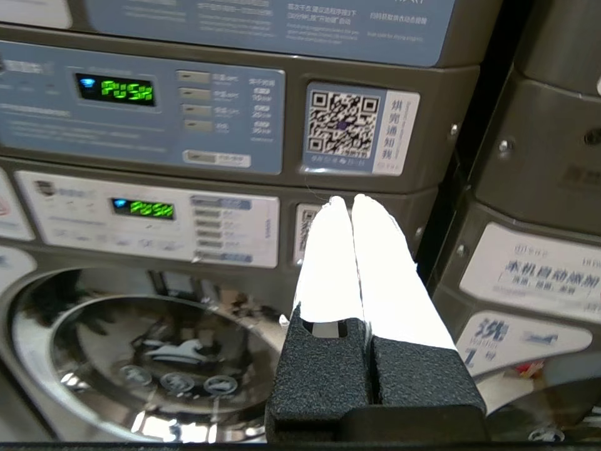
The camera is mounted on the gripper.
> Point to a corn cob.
not found
> How far do you reckon the spot at pixel 9,193 is from the control panels near 121,118? Round it. Write numbers in words.
nineteen centimetres
